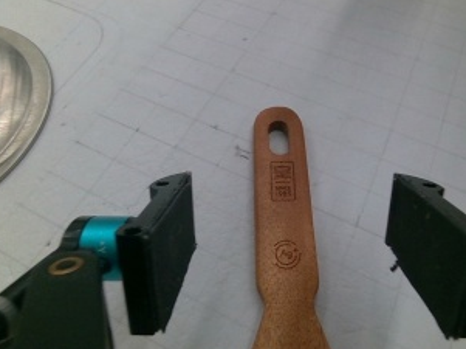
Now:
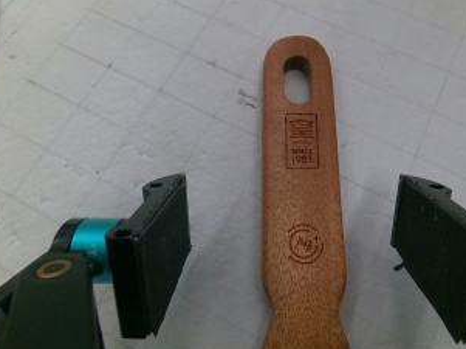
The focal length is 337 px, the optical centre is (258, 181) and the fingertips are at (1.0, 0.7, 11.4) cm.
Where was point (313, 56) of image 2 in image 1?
[290, 120]
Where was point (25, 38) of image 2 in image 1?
[73, 110]
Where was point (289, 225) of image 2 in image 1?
[275, 241]
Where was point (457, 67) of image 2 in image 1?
[397, 126]
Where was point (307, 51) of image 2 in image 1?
[285, 117]
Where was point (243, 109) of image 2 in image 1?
[239, 160]
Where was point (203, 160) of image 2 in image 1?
[209, 197]
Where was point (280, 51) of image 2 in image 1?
[266, 117]
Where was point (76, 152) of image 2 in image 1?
[111, 193]
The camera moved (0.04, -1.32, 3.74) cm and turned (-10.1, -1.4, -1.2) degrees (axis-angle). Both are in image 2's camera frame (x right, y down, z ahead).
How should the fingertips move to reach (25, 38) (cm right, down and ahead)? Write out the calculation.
Match in image 1: (73, 110)
Lens distortion: small
Corrected for the turn = (73, 110) rotated by (10.1, 1.4, 1.2) degrees = (76, 42)
Shift in x = 76 - 25 = 51 px
Pixels from centre = 76 - 258 = -182 px
Depth = (focal length * move right - pixels from centre * move ahead) / shift = (337 * 0.04 - (-182) * 3.74) / 51 = (13.48 - (-680.68)) / 51 = 694.16 / 51 = 13.6 cm
Right of the camera: about -9.5 cm
Down from the camera: about -5.9 cm
From the fingertips = (right, down, depth) - fingertips = (-9.5, -5.9, 13.6) - (1.0, 0.7, 11.4) = (-10.5, -6.6, 2.2) cm
Between the fingers? no
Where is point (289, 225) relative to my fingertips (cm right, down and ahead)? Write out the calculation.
Match in image 1: (275, 241)
Lens distortion: small
Corrected for the turn = (275, 241) rotated by (10.1, 1.4, 1.2) degrees = (282, 181)
Shift in y = 181 - 225 = -44 px
Pixels from centre = 181 - 181 = 0 px
Depth = (focal length * move down - pixels from centre * move ahead) / shift = (337 * (-1.32) - 0 * 3.74) / (-44) = (-444.84 - 0) / (-44) = -444.84 / (-44) = 10.1 cm
Right of the camera = (x - centre x) * depth / focal length = (289 - 258) * 10.1 / 337 = 0.9 cm
Down from the camera = (y - centre y) * depth / focal length = (225 - 181) * 10.1 / 337 = 1.3 cm
From the fingertips = (right, down, depth) - fingertips = (0.9, 1.3, 10.1) - (1.0, 0.7, 11.4) = (-0.1, 0.6, -1.3) cm
Between the fingers? yes
